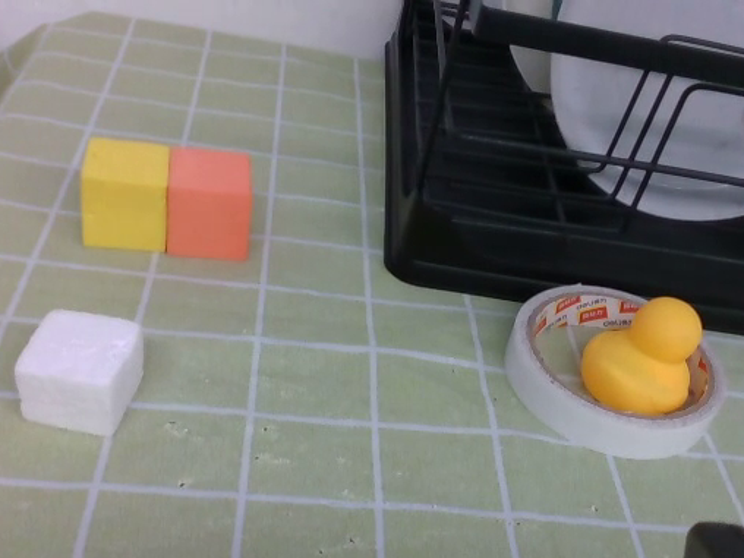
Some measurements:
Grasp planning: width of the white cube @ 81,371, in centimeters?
Probably around 4.5cm.

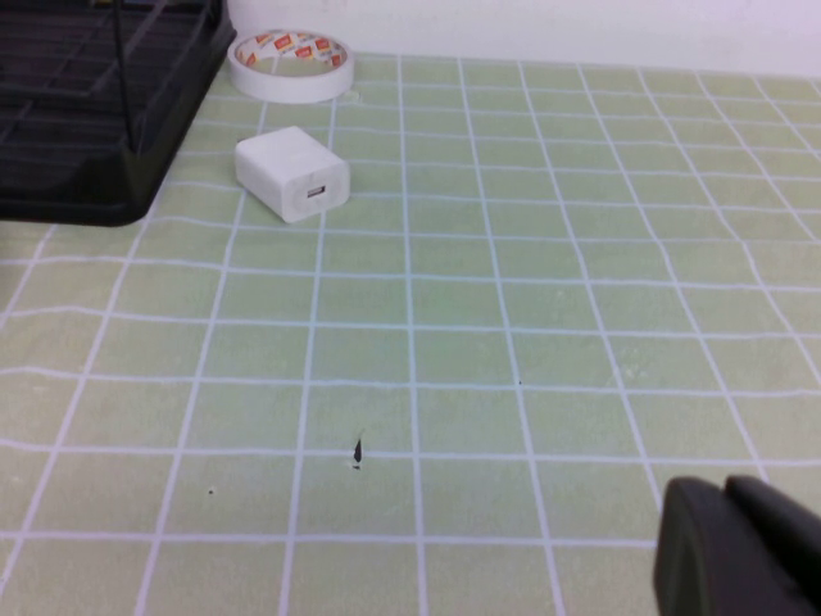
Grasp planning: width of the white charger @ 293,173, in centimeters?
Probably around 6.5cm.

